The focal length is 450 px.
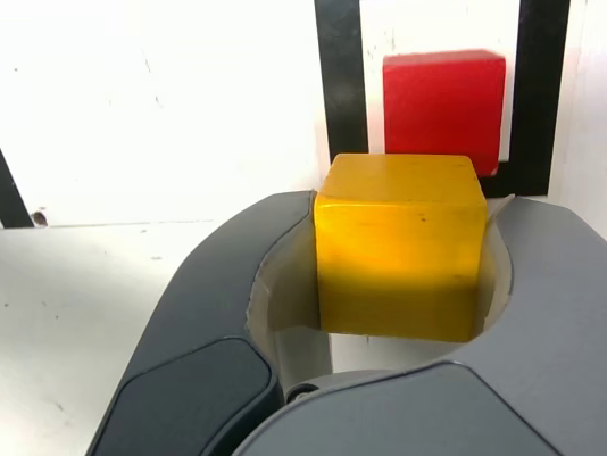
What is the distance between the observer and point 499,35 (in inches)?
6.84

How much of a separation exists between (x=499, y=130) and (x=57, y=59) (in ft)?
0.637

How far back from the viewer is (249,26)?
18.8cm

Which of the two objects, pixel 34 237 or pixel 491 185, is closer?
pixel 491 185

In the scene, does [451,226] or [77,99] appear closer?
[451,226]

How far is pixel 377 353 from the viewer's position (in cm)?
24.6

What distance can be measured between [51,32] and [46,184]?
77 mm

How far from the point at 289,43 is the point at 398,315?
12.9 cm

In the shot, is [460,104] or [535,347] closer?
[535,347]

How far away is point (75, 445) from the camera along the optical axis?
330mm

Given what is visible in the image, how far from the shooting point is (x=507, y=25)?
172 millimetres

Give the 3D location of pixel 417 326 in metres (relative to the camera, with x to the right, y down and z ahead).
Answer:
(0.029, 0.025, 0.112)

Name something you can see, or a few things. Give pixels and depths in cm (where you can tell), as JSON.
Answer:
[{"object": "matte yellow cube", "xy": [401, 247]}, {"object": "matte red cube", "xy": [445, 110], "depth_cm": 14.7}]

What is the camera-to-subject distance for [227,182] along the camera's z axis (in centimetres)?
22.0

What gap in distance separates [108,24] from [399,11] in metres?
0.125

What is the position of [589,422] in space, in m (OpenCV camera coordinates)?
(0.035, 0.024, 0.052)

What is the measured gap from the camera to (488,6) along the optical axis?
17.0cm

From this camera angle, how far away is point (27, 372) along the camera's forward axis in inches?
11.95
